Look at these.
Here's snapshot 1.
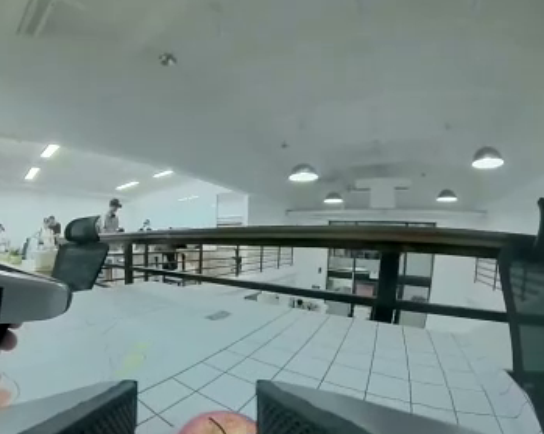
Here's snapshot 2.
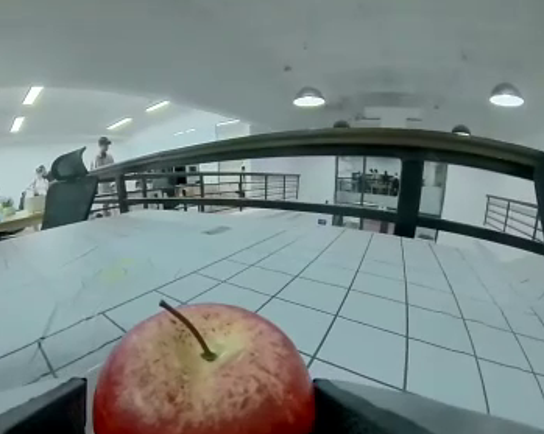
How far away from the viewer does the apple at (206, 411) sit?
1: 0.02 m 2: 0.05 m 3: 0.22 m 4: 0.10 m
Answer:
2
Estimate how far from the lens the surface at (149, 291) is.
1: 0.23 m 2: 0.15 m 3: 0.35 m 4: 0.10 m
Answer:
1
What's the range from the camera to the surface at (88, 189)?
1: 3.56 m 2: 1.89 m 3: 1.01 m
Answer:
3
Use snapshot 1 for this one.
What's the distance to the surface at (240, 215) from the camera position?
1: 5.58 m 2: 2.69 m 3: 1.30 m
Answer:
1
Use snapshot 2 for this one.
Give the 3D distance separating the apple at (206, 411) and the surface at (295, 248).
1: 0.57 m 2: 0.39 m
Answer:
2
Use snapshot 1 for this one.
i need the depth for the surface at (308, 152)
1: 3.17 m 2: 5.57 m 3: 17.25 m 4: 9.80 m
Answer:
2
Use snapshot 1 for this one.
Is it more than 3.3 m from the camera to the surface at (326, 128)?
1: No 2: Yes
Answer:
2
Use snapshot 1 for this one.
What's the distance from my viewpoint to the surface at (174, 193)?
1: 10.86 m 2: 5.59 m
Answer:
2
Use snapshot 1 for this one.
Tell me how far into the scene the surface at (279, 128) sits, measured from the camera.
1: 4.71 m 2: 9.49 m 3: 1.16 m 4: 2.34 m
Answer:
1
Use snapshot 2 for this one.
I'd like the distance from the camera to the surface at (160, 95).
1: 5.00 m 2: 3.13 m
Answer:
2
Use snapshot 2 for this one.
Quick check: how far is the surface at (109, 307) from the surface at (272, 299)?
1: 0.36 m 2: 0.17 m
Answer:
2
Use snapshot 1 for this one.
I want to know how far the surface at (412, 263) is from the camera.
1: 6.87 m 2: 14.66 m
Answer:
1
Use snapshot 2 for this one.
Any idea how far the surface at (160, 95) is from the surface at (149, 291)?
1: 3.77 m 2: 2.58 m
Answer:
1
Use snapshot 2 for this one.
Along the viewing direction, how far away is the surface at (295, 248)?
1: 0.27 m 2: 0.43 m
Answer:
2
